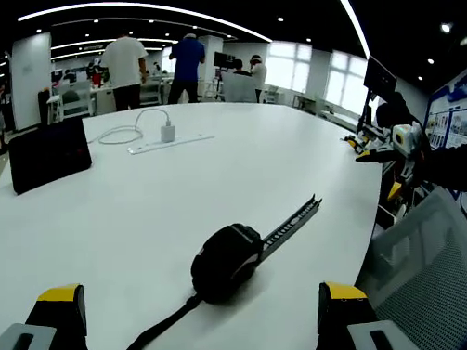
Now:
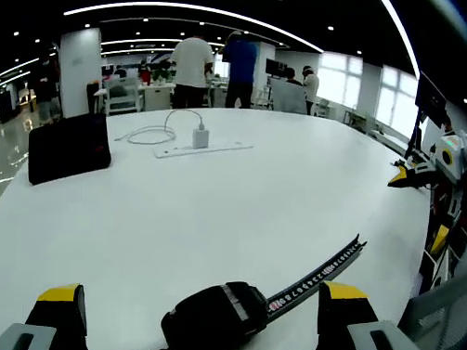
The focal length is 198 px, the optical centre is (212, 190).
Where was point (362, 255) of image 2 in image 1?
[320, 210]
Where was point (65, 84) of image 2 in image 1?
[16, 95]
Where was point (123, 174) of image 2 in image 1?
[104, 173]
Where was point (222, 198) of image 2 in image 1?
[198, 180]
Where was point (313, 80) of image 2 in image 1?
[260, 69]
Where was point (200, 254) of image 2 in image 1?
[194, 223]
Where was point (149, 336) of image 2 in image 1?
[174, 292]
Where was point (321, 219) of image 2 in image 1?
[282, 188]
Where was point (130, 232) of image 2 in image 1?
[130, 216]
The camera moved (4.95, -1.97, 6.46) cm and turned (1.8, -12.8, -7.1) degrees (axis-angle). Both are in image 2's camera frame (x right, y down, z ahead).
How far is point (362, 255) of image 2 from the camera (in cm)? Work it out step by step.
Same point in image 1: (320, 210)
Lens distortion: too large to triangulate
Estimated depth ≈ 24.9 cm
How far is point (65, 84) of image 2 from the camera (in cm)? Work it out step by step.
Same point in image 1: (16, 95)
Lens distortion: too large to triangulate
Estimated depth ≈ 358.2 cm
